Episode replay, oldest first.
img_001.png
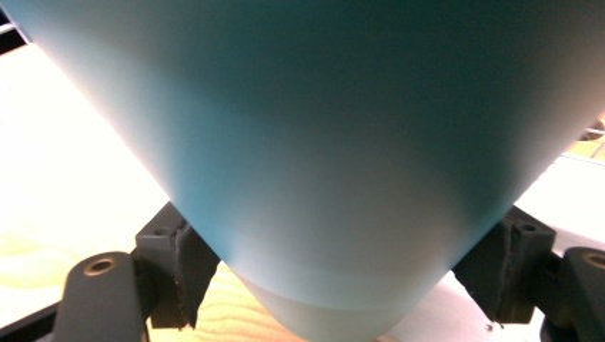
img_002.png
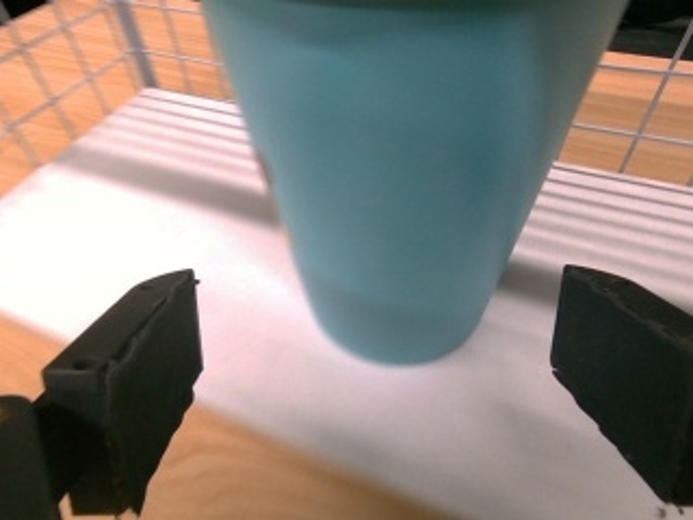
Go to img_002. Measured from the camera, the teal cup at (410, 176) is nine centimetres away.
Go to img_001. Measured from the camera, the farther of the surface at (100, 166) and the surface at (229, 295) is the surface at (100, 166).
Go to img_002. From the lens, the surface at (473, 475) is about fourteen centimetres away.
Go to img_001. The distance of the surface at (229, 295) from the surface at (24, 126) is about twenty-four centimetres.
